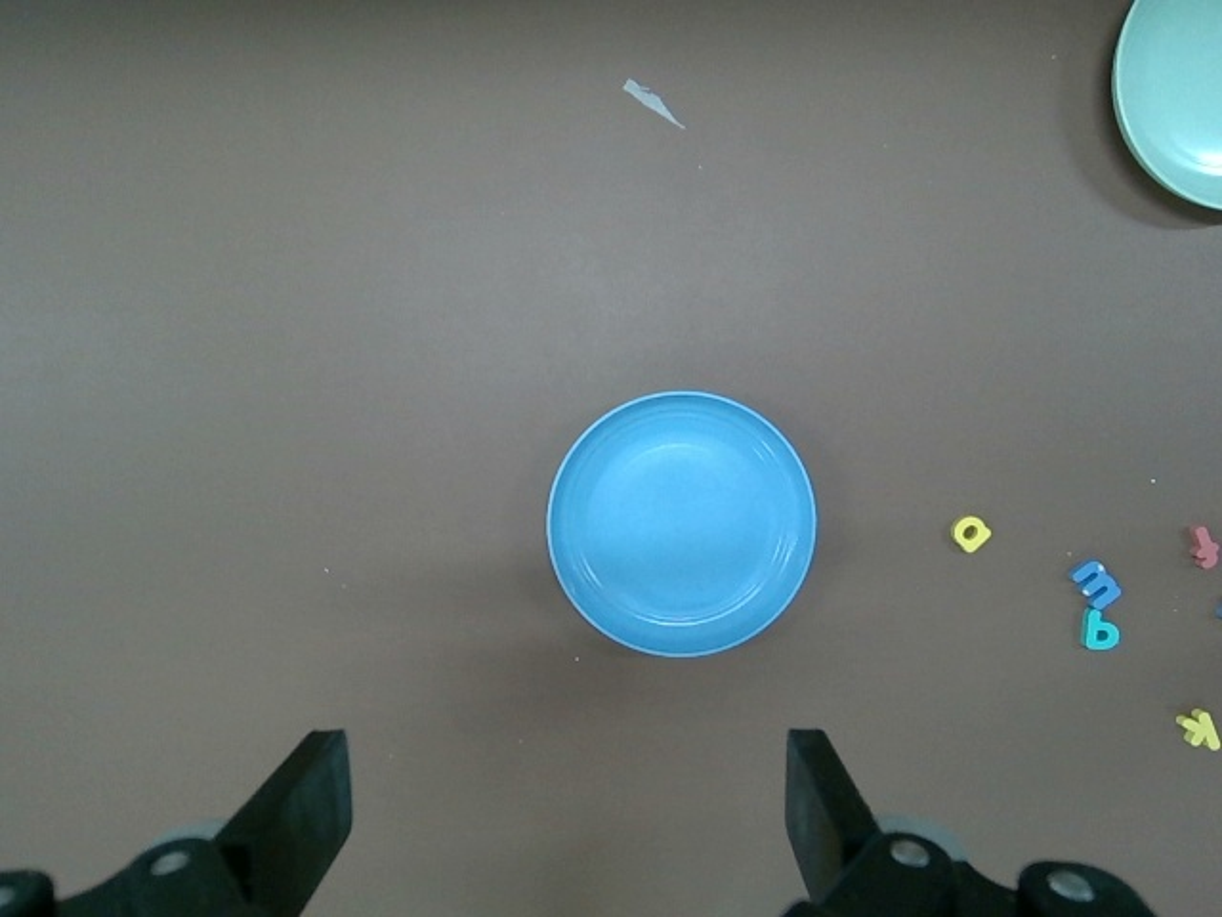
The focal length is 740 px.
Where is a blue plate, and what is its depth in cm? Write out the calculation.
Position in the image: (680, 511)
Edge pixels: (548, 524), (816, 524)
Size in the image = 816 - 548 = 268 px
Actual size: about 19.6 cm
Distance from the camera = focal length * actual size / size in the image = 740 * 19.6 / 268 = 54.1 cm
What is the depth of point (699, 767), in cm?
58.2
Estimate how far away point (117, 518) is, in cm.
56.6
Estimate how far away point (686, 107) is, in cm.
53.9
